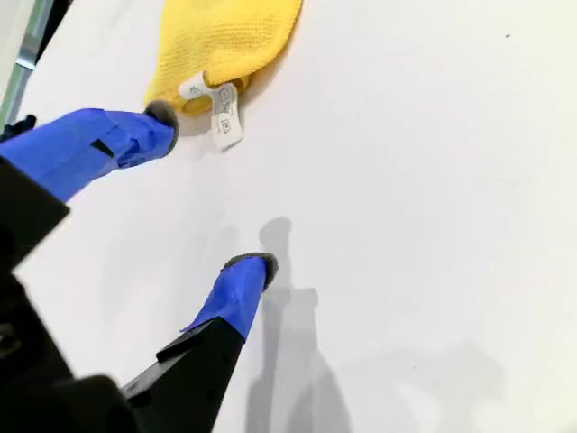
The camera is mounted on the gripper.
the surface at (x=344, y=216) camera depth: 16.1 cm
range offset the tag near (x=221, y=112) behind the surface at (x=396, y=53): 5.6 cm
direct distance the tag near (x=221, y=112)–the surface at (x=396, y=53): 9.9 cm
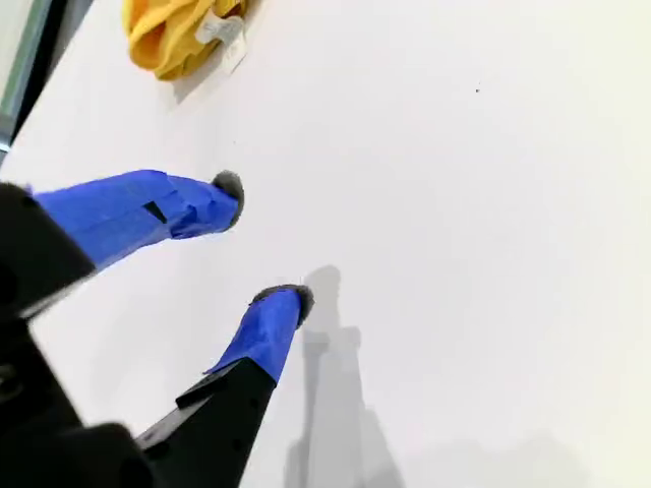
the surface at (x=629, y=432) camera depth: 10.0 cm
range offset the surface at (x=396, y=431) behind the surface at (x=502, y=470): 2.1 cm
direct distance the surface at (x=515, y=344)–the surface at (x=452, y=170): 5.7 cm
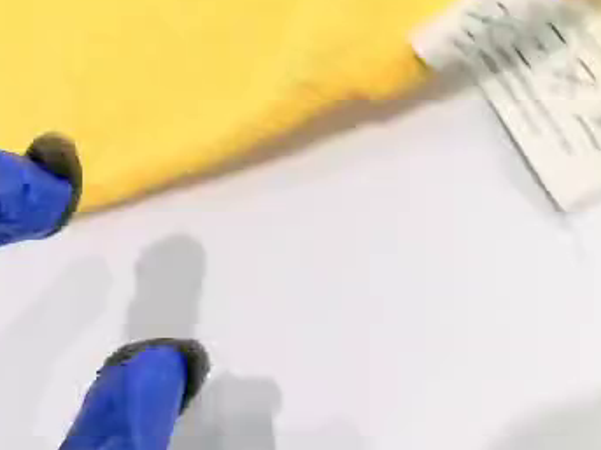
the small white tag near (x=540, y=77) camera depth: 16.9 cm
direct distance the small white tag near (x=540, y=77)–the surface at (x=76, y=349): 12.3 cm
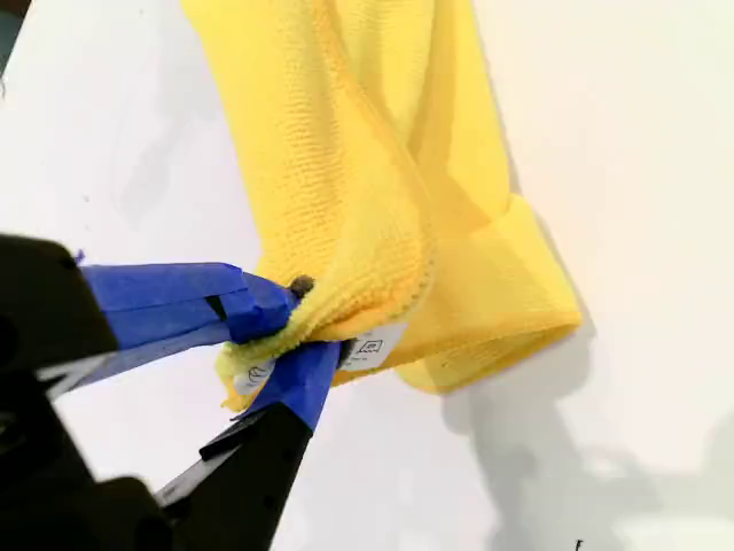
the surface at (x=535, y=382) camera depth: 22.9 cm
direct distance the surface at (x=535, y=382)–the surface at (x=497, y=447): 3.6 cm
